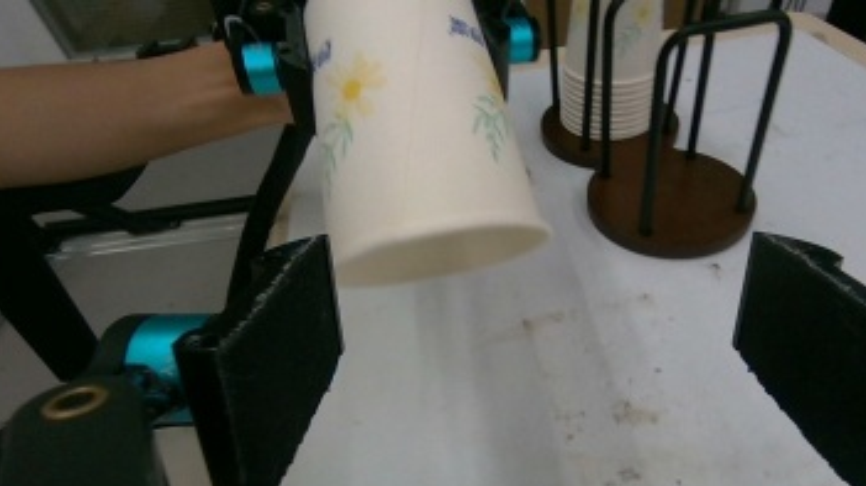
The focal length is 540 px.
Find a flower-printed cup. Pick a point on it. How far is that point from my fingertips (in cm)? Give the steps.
Where the fingertips would meet: at (537, 326), depth ≈ 11.2 cm
Flower-printed cup: at (420, 136), depth ≈ 13.6 cm
Ahead = object depth - fingertip depth = 13.6 - 11.2 = 2.4 cm
Right of the fingertips ≈ -2.8 cm
Down from the fingertips ≈ -4.7 cm
Straight-line distance = sqrt(ahead^2 + right^2 + down^2) = sqrt(2.4^2 + (-2.8)^2 + (-4.7)^2) = 6.0 cm
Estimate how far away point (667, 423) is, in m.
0.249
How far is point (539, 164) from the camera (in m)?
0.405
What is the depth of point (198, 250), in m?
1.456
